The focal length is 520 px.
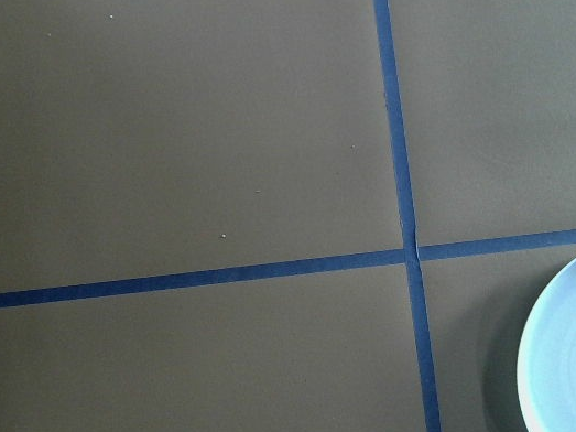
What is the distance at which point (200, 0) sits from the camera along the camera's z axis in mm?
378

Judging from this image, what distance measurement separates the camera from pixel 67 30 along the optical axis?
14.98 inches

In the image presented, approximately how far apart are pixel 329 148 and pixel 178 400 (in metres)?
0.20

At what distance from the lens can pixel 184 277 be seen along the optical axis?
14.34 inches

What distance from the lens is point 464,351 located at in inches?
13.89

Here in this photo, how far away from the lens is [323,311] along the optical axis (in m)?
0.36

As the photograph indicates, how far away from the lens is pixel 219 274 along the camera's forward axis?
1.193ft

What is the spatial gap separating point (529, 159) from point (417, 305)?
128 mm

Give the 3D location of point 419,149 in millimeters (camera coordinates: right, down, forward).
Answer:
(92, -47, 364)

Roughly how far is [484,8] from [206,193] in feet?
0.77

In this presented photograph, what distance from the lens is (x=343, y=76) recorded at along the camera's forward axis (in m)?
0.37

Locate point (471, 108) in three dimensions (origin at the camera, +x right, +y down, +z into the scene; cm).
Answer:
(12.9, -7.5, 36.4)

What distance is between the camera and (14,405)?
0.36m

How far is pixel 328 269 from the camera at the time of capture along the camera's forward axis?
0.36m

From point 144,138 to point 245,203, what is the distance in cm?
8.6

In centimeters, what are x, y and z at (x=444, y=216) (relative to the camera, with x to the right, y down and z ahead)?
(10.8, 0.0, 36.0)

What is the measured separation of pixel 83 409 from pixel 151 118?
0.691ft

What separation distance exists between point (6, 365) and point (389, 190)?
0.975 ft
